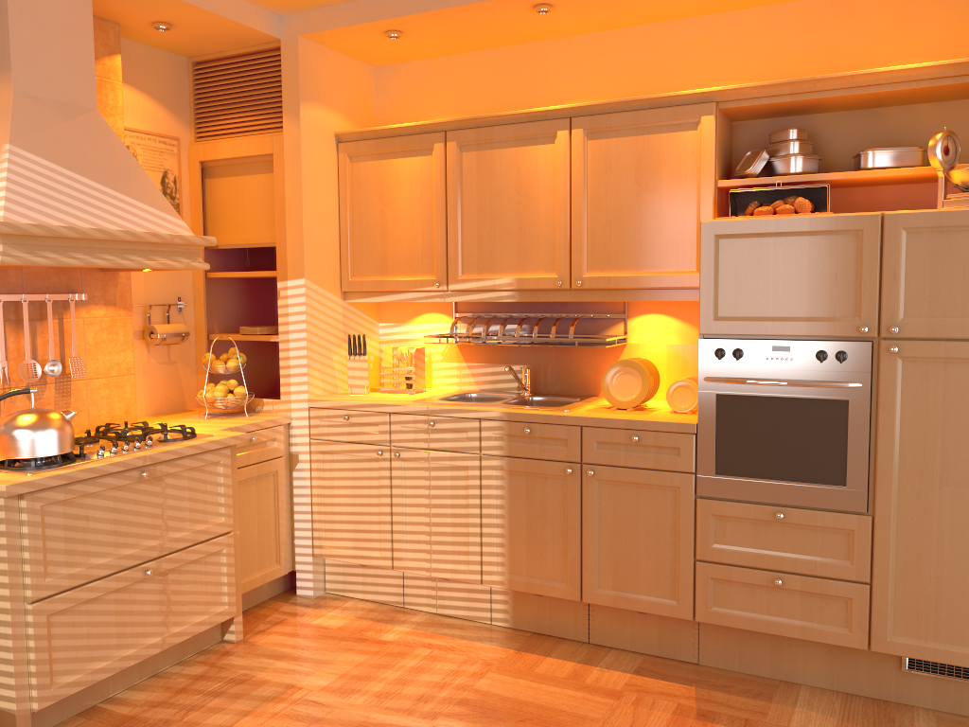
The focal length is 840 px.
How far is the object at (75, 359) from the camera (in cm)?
337.8
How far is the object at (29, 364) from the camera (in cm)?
320.1
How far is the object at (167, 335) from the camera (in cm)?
394.8
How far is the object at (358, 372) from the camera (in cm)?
408.7
